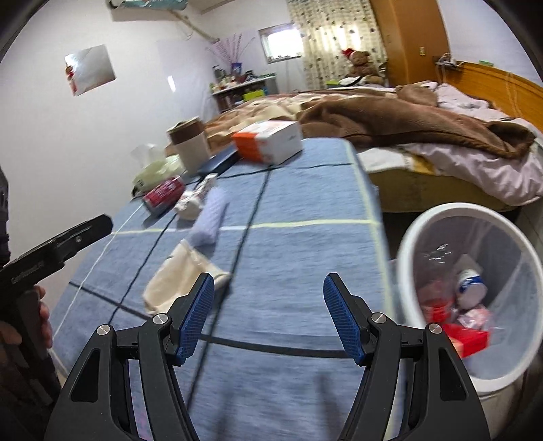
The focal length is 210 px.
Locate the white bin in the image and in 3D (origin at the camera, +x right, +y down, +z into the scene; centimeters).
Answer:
(420, 237), at (17.6, 1.4, 19.1)

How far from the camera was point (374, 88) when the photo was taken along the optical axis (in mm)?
1235

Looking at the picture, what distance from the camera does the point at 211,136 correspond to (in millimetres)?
849

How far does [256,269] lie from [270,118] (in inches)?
28.66

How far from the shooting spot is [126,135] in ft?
4.015

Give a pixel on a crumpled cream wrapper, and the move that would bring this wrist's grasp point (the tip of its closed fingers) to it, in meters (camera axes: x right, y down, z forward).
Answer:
[180,274], offset (-0.093, 0.016, 0.078)

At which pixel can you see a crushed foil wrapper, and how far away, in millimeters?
(193, 200), 307 millimeters

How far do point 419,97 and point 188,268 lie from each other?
1.065 m

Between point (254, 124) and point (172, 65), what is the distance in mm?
1965

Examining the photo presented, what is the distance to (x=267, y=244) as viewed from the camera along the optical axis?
9.75 inches

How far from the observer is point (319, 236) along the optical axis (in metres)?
0.234

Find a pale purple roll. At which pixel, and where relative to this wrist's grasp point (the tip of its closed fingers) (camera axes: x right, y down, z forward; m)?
(210, 216), offset (-0.075, -0.048, 0.144)

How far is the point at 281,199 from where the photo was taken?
0.308 meters

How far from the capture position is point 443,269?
0.177 metres

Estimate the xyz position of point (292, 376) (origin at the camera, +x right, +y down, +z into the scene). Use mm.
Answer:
(20, 117, 130)

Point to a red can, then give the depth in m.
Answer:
(163, 195), 0.369 m

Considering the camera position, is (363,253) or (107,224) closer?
(107,224)

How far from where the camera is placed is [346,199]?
0.270 metres

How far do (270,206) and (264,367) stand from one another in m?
0.215

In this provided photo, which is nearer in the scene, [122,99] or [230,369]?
[230,369]

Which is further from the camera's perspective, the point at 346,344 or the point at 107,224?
the point at 107,224

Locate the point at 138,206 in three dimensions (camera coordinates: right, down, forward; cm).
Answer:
(-32.2, -4.8, 45.8)
